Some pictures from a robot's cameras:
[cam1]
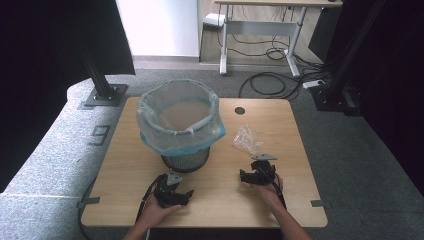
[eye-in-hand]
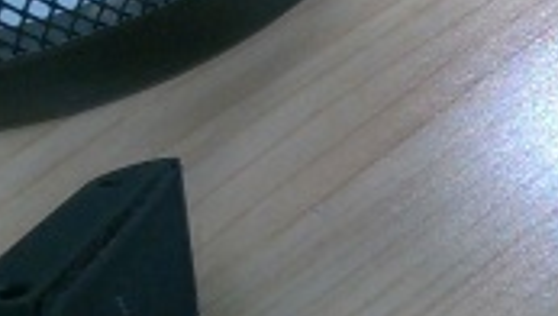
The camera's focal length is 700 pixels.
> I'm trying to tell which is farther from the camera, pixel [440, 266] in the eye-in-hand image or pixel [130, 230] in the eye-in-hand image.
Pixel [440, 266] in the eye-in-hand image
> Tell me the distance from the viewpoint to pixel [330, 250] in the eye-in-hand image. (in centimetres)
10.4 cm
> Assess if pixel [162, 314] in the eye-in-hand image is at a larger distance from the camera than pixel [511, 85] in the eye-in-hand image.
No
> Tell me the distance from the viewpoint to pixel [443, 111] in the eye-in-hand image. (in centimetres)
11.3 cm
